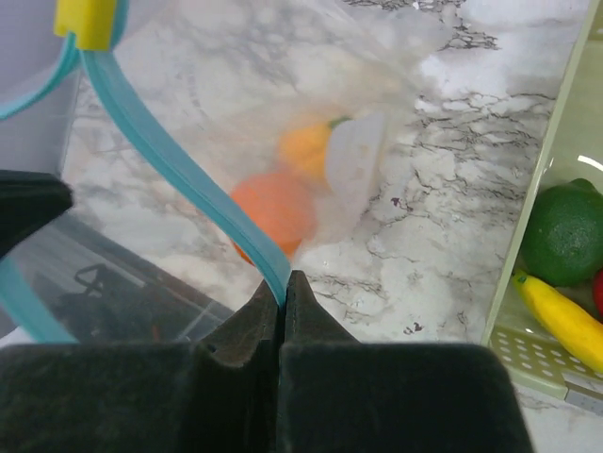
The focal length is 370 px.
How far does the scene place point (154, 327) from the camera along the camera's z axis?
547 mm

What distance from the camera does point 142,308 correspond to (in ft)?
1.81

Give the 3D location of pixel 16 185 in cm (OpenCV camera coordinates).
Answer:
(-11.4, -1.7, 14.5)

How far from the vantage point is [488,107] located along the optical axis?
35.1cm

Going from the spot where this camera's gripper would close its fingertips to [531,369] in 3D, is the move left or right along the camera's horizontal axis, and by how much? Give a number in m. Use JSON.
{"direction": "right", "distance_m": 0.186}

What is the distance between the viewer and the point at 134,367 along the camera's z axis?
0.104 ft

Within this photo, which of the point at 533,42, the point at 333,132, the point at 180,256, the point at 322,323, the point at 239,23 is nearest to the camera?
the point at 322,323

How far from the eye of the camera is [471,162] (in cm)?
36.1

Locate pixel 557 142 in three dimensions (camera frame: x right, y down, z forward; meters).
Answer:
(0.229, -0.078, 0.330)

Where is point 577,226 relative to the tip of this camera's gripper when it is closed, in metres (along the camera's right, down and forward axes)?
(0.214, -0.022, 0.129)

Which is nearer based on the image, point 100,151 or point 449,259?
point 449,259

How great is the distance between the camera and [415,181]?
383 millimetres

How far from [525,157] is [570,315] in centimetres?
14.7

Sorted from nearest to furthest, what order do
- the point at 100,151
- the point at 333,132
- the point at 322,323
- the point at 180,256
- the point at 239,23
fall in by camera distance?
the point at 322,323 < the point at 333,132 < the point at 239,23 < the point at 180,256 < the point at 100,151

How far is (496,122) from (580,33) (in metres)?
0.10

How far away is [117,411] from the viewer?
0.03 meters

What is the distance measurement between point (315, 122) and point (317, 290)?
0.638 ft

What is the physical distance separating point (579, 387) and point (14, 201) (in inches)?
14.72

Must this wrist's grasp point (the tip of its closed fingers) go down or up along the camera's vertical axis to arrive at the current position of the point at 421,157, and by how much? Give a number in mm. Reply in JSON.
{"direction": "up", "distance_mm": 94}

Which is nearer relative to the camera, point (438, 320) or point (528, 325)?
point (528, 325)

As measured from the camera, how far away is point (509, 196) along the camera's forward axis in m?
0.35

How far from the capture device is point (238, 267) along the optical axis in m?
0.48

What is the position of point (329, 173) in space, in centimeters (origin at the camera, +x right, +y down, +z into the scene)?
(2.8, -6.3, 41.5)

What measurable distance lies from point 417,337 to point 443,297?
52 mm

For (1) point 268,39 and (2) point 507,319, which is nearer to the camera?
(2) point 507,319

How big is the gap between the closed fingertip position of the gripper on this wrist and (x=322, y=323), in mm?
62

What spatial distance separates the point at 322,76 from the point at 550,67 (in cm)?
22.0
